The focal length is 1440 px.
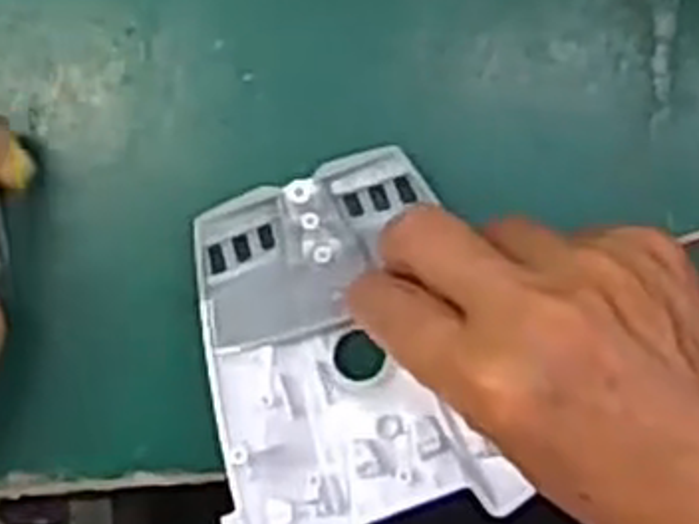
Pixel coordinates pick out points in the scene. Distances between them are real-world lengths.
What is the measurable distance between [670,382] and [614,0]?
136 mm

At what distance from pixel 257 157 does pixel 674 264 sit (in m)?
0.138

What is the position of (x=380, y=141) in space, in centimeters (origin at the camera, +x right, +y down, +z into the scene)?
(0.9, -3.7, 43.8)

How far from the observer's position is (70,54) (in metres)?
0.434

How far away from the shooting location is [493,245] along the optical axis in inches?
14.65

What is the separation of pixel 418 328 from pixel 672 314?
6.4 centimetres

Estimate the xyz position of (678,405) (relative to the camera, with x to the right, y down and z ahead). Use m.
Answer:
(0.081, 0.035, 0.353)

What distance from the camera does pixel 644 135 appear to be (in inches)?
17.22

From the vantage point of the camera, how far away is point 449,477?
422 mm

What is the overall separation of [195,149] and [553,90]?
0.363ft

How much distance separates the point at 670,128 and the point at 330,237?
0.359 feet

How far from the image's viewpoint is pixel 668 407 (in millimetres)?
352

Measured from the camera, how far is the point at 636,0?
43.5 cm

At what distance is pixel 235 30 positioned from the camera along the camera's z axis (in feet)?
1.431

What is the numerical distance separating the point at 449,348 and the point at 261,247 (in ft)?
0.301

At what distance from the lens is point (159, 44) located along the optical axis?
43.4 centimetres

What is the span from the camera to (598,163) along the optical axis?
1.429ft

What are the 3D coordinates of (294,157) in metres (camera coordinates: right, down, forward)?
(-0.017, -0.032, 0.439)
